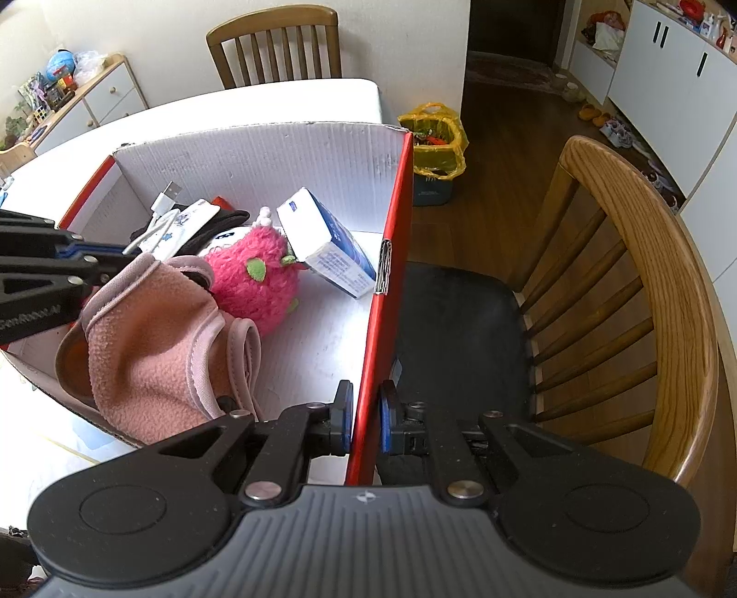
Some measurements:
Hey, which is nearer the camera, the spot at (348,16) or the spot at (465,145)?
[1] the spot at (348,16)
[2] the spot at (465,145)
1
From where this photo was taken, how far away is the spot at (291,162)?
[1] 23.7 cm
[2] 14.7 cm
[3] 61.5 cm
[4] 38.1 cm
1
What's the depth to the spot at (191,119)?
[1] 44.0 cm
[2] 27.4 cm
1
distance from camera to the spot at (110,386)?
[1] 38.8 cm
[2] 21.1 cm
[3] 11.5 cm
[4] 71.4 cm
3
